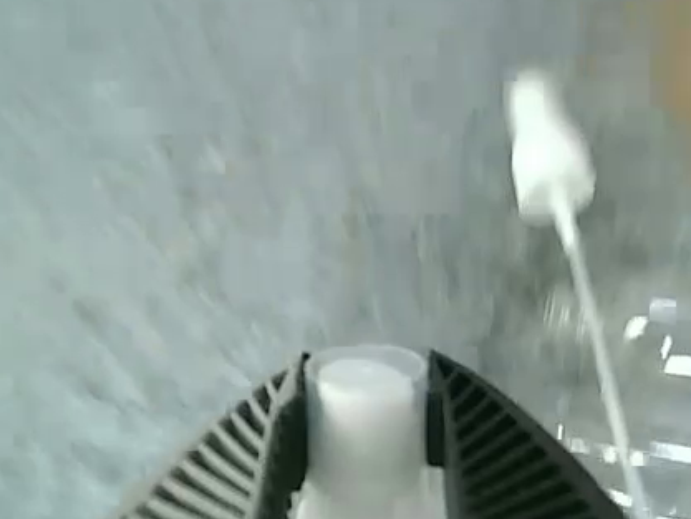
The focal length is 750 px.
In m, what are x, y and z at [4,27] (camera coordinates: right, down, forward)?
(-0.113, -0.077, 0.264)

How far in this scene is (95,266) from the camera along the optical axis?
9.62 inches

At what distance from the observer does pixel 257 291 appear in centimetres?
23.4

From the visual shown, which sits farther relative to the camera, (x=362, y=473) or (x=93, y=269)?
(x=93, y=269)

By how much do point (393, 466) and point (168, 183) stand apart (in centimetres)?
15.0

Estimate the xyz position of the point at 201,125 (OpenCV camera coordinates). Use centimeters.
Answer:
(-4.5, -4.2, 24.5)

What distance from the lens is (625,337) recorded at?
21.2 centimetres

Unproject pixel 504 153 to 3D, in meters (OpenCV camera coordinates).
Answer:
(0.048, -0.032, 0.226)

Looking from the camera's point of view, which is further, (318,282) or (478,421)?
(318,282)

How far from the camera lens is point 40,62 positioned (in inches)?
10.21

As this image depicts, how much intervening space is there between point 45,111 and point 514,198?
0.506 feet

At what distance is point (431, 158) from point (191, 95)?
80 millimetres

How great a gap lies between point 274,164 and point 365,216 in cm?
3.4

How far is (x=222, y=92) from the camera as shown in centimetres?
24.5

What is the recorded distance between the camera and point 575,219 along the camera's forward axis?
0.723ft

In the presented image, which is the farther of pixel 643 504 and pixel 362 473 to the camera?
pixel 643 504

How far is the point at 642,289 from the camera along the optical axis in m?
0.214

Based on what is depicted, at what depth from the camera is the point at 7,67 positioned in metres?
0.262

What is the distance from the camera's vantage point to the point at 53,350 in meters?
0.242

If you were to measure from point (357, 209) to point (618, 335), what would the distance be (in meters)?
0.087
